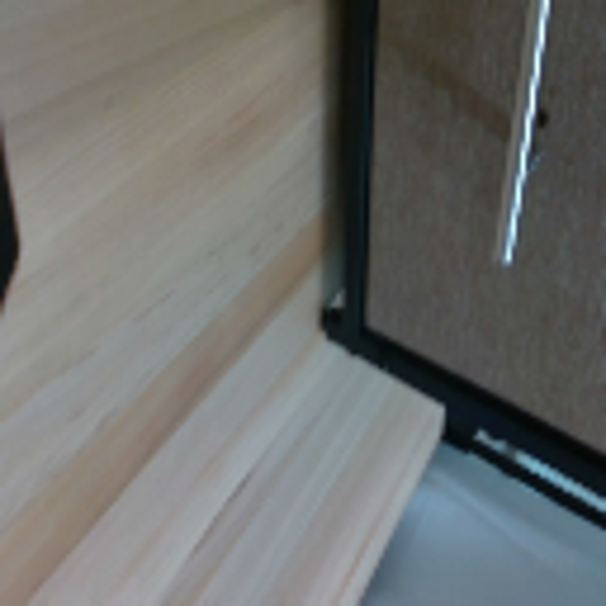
The surface at column 518, row 423 has a depth from the camera of 14 inches.
Taking depth into account, the surface at column 59, row 447 and the surface at column 570, row 82 are 10 inches apart.
In the real scene, the surface at column 153, row 234 and the surface at column 395, row 73 are separated by 6 inches, point to point.
In this image, the depth of the surface at column 153, row 234 is roughly 10 inches.
Between the surface at column 395, row 73 and the surface at column 570, row 82, the lens is nearest to the surface at column 570, row 82.
Looking at the surface at column 433, row 44 and the surface at column 310, row 258, what sits nearer the lens is the surface at column 433, row 44.
A string stretched from the surface at column 518, row 423 to the surface at column 433, row 44 would measure 7 inches.
From the viewpoint of this photo, the surface at column 59, row 447 is 9 inches away.
